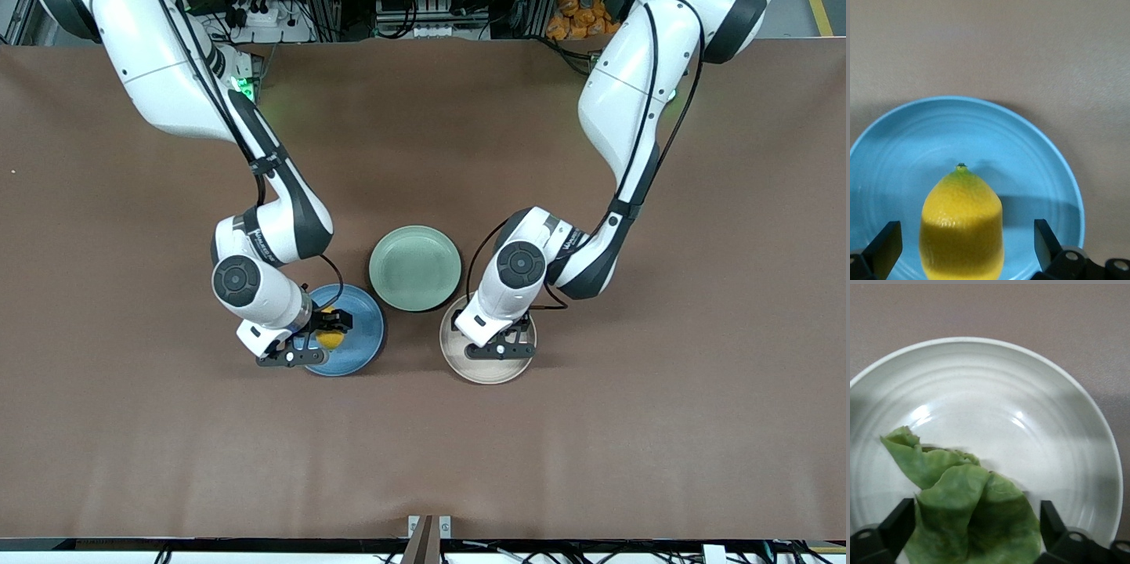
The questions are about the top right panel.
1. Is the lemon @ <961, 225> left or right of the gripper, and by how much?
My estimate is 0.002 m left.
